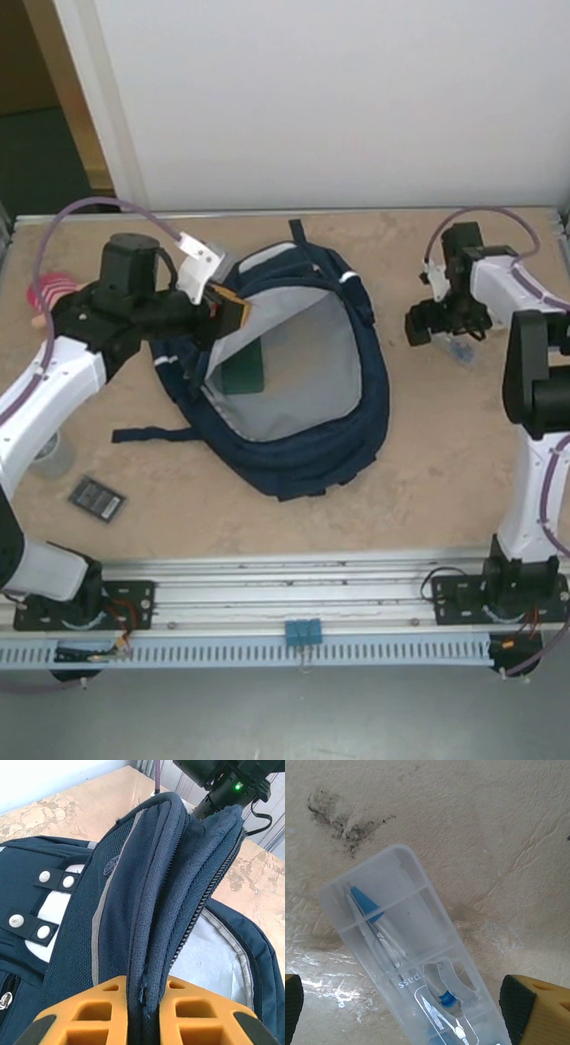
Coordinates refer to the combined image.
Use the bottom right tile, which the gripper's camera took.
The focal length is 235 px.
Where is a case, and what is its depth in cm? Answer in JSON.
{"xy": [400, 950], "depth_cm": 11.0}
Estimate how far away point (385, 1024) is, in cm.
12.0
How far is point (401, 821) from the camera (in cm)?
9.7
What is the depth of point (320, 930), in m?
0.108
